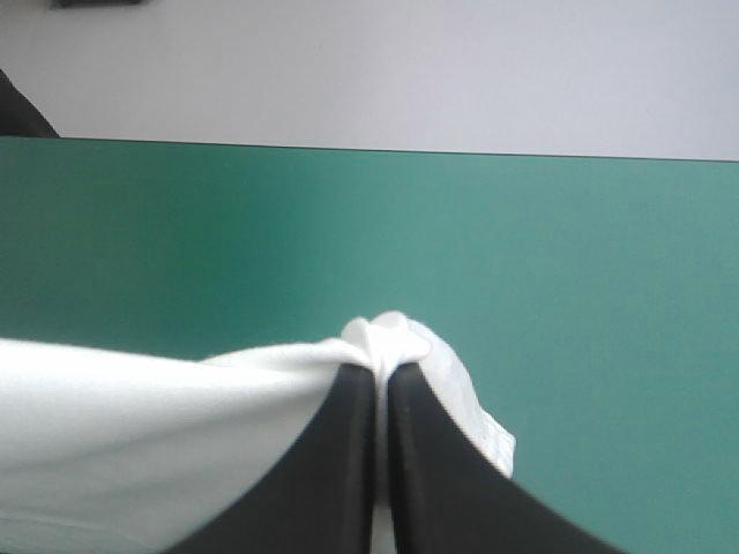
Q1. What distance separates point column 155, row 23 from the camera?
A1. 91.8 cm

Q2. What distance separates point column 420, row 462 from the camera?
A2. 7.9 cm

Q3. What distance separates point column 540, row 222 from the camera?
A3. 58.9 cm

Q4. What distance separates point column 587, row 244 from the camera?
A4. 57.3 cm

Q5. What distance separates point column 543, row 272 from the camera?
A5. 56.0 cm

